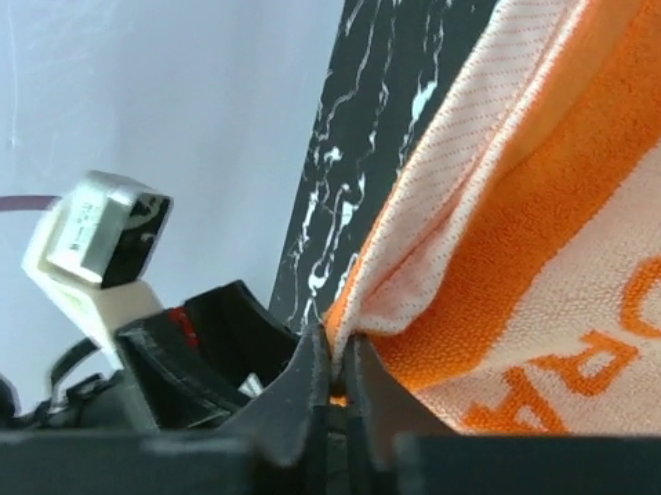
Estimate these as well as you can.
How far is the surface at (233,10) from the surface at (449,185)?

32.8 cm

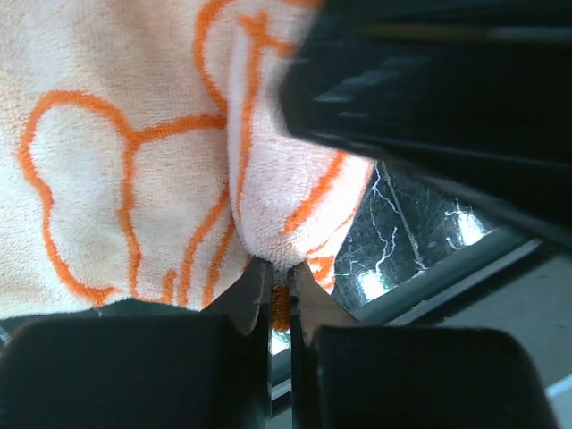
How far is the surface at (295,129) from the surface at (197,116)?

5.5 cm

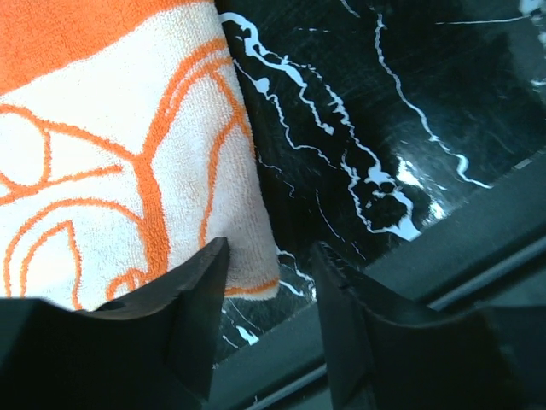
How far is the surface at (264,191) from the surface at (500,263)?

11.6 cm

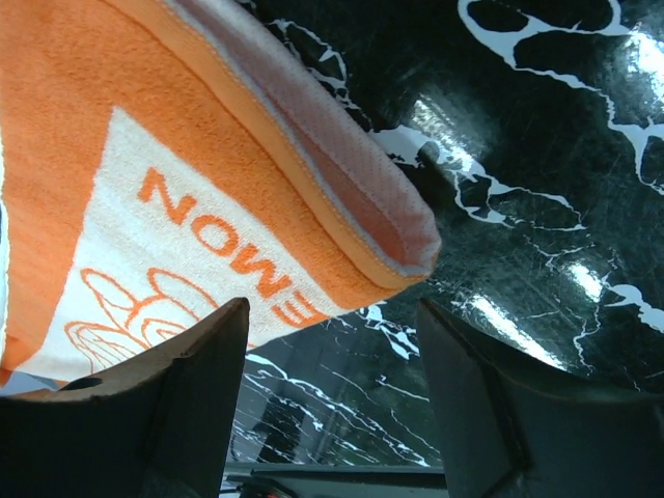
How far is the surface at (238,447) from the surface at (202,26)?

56.4 cm

